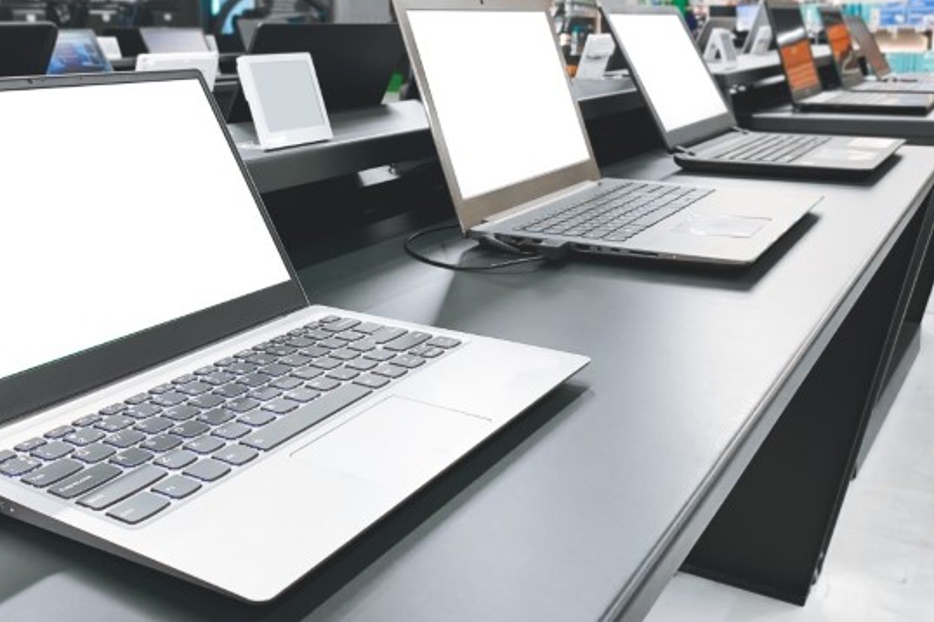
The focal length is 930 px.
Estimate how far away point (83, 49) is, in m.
2.467
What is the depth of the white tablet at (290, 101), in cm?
108.2
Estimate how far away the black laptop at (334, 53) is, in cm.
145.7
